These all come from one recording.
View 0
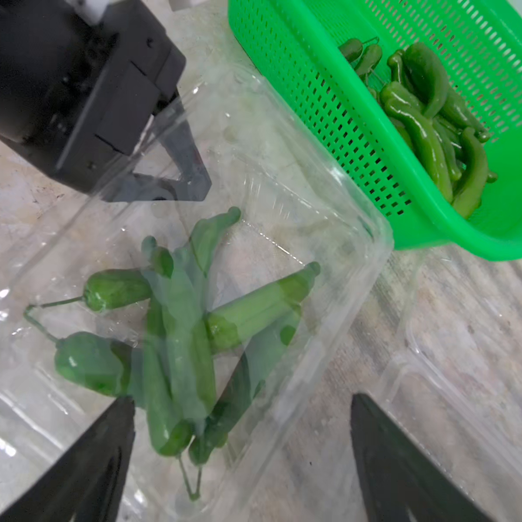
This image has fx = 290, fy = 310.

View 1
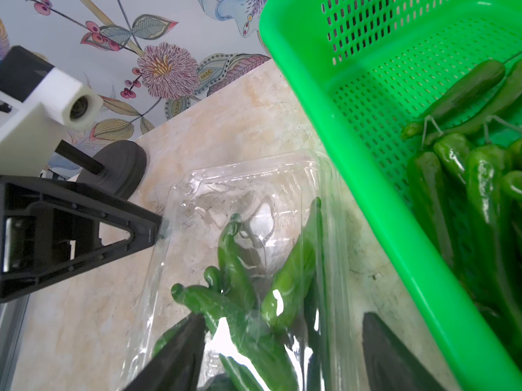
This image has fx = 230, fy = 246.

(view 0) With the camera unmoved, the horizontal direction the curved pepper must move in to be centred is left.
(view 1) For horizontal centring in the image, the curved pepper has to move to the left.
